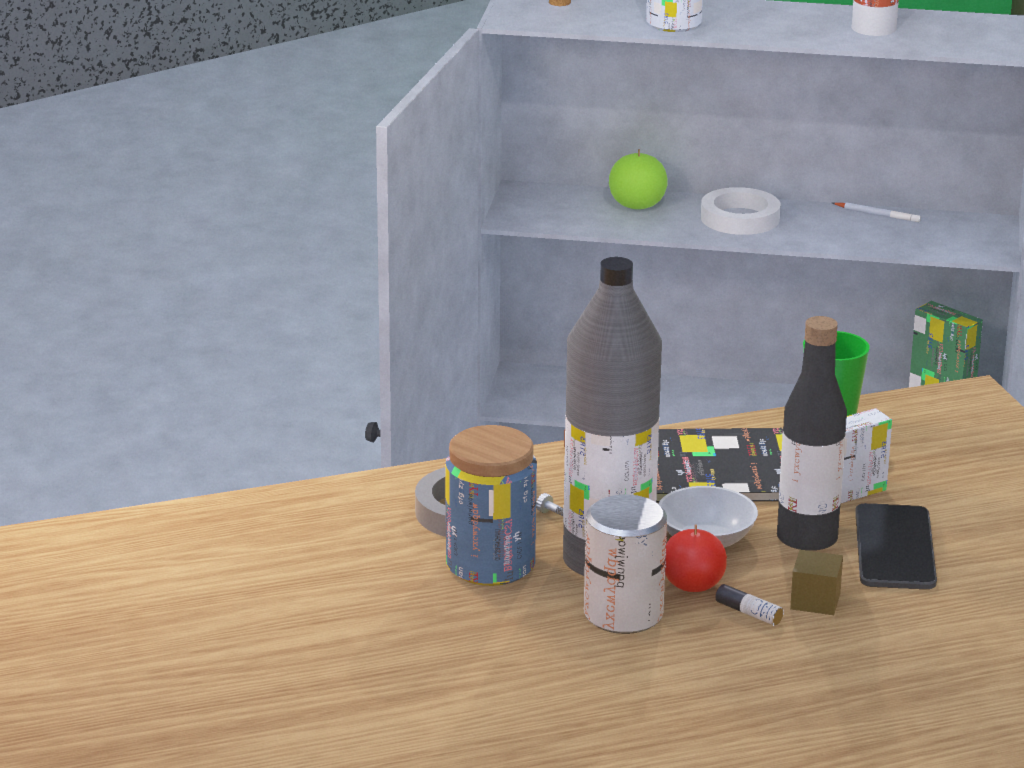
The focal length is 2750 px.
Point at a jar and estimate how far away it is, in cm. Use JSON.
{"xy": [491, 505], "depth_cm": 256.0}
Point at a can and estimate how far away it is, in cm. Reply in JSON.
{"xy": [625, 563], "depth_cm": 249.4}
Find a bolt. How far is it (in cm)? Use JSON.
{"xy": [548, 505], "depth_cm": 272.1}
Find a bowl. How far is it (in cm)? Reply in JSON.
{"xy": [710, 512], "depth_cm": 271.4}
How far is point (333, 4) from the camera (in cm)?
624.1
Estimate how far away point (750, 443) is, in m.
2.841
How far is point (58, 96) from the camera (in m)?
5.890
